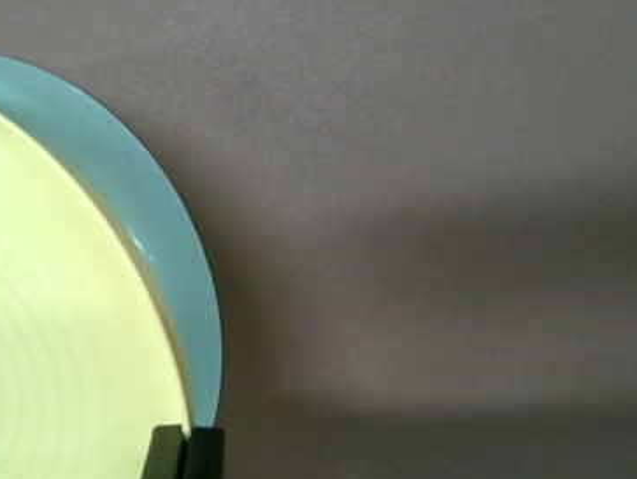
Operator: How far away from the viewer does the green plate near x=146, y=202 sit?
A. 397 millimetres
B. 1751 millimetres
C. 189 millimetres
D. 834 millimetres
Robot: C
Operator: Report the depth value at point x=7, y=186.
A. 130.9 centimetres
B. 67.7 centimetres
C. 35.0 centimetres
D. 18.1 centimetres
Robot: D
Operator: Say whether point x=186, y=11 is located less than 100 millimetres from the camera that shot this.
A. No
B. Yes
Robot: A
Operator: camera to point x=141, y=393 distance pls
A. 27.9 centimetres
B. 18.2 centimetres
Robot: B
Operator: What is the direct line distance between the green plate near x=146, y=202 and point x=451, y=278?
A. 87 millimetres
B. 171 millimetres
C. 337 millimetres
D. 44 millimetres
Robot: A
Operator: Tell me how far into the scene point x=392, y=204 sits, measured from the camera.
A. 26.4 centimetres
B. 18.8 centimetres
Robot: B
